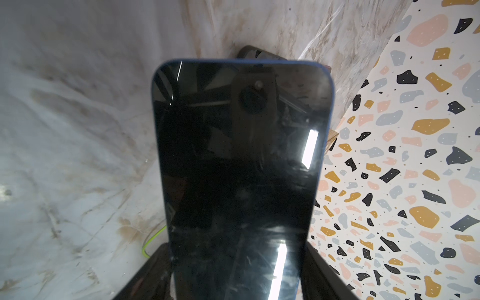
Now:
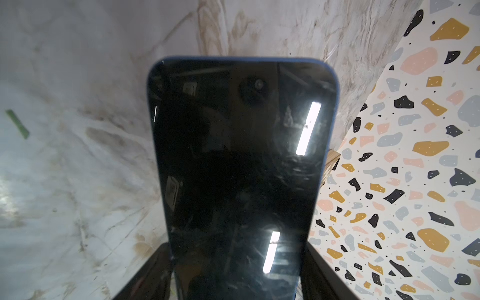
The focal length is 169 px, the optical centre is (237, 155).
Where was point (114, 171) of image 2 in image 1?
[81, 147]
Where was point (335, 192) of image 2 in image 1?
[330, 172]
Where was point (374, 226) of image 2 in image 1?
[368, 204]
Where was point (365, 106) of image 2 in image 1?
[366, 82]
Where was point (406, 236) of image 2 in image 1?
[398, 214]
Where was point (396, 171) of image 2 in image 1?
[393, 150]
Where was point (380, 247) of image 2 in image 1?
[372, 224]
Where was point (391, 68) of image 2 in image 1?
[397, 39]
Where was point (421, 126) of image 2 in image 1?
[422, 103]
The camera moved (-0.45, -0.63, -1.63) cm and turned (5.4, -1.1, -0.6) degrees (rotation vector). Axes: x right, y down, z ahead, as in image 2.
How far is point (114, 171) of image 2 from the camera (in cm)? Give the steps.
Match in image 1: (81, 147)
Lens distortion: small
Without the rotation = (81, 147) rotated by (-5.4, 1.1, 0.6) degrees = (87, 161)
Disparity in x = 87 − 114 = -27 px
Pixels from centre = 87 − 237 = -150 px
Depth = (focal length × move right − pixels from centre × move ahead) ÷ disparity = (169 × (-0.45) − (-150) × (-1.63)) ÷ (-27) = (-76.05 − 244.5) ÷ (-27) = -320.55 ÷ (-27) = 11.9 cm
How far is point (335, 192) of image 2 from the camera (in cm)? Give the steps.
Match in image 1: (330, 172)
Lens distortion: small
Without the rotation = (330, 172) rotated by (-5.4, 1.1, 0.6) degrees = (335, 190)
Disparity in y = 190 − 192 = -2 px, too small to triangulate
Depth ≈ 65.2 cm
